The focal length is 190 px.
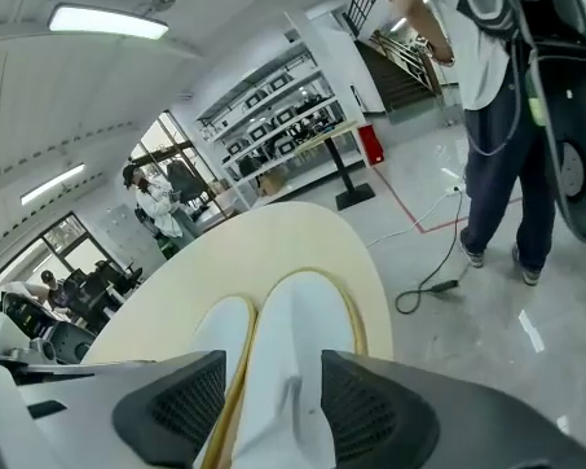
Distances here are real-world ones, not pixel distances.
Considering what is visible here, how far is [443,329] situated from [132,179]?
2908 millimetres

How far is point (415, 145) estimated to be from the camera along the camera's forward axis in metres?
2.468

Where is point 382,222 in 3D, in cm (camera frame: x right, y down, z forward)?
(74.9, -11.1, 160.0)

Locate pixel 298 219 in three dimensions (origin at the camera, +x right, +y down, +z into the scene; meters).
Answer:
(0.011, -0.031, 0.411)

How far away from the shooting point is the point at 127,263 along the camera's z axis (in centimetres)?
353.7

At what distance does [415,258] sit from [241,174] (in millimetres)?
2973

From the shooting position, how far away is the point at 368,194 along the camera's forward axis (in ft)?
6.591

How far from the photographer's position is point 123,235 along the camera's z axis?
3.618 m

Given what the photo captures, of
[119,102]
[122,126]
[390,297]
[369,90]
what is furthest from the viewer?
[369,90]

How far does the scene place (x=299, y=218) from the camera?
1.357ft

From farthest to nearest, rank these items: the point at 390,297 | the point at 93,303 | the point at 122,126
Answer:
the point at 122,126 > the point at 93,303 > the point at 390,297

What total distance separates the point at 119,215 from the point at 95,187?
991 millimetres

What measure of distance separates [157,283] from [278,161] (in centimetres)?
265.4

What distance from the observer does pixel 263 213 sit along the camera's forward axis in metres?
0.568

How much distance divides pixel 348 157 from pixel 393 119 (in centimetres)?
218.1

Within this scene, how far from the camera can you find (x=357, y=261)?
0.230 metres

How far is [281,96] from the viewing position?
2.600 m

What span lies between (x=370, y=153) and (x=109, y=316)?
381.6 centimetres

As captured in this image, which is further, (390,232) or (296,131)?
(296,131)

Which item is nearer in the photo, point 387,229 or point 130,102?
point 387,229

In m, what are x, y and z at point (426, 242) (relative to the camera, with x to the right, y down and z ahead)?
(0.893, 0.041, 1.201)

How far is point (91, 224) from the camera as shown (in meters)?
3.069

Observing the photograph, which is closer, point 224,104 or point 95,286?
point 95,286
